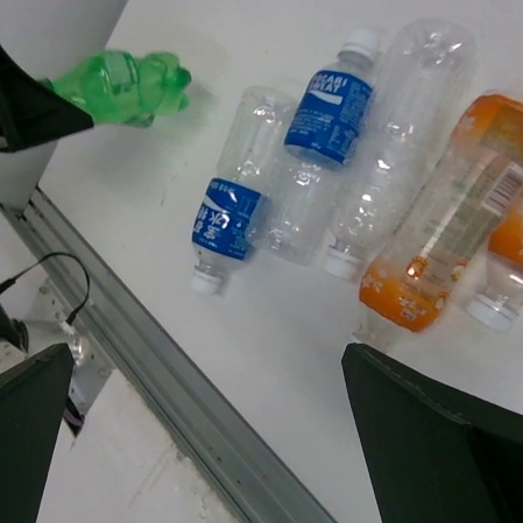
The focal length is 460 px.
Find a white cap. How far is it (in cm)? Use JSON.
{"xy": [483, 309], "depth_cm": 31.9}
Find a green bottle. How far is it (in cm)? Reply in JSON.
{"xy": [119, 87], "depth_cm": 42.0}
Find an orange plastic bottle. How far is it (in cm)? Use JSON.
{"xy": [502, 136], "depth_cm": 31.0}
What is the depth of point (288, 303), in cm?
45.5
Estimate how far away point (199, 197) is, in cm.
53.7
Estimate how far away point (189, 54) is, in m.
0.57
